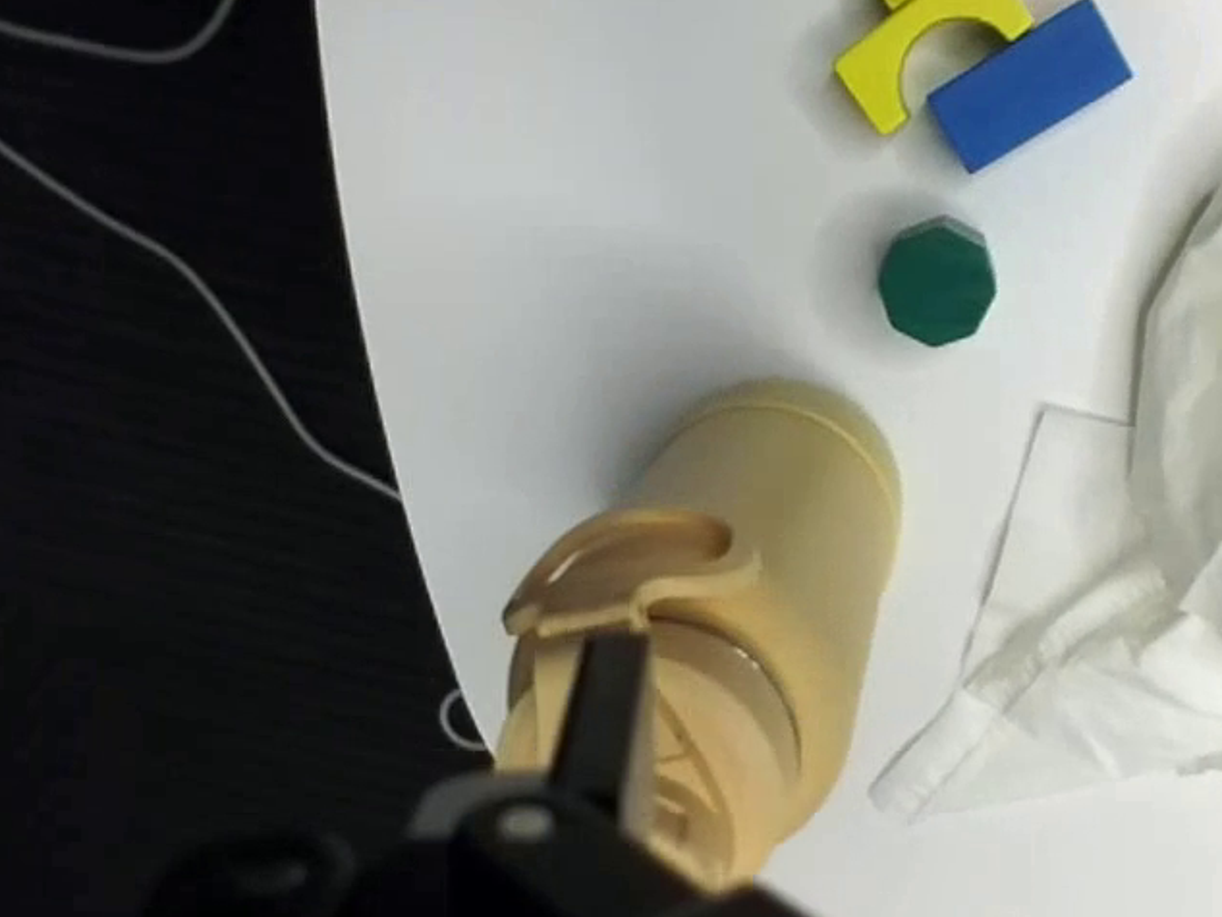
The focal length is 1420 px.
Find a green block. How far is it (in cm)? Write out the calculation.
Position in the image: (937, 261)
Endpoints: (917, 224), (956, 341)
Size in the image = sqrt((956 - 917)^2 + (341 - 224)^2) = 123 px
Actual size ≈ 4.2 cm
Depth = focal length * actual size / size in the image = 1420 * 4.2 / 123 = 48.5 cm
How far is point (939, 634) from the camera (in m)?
0.58
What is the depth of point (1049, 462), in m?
0.55
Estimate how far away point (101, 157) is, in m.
1.42
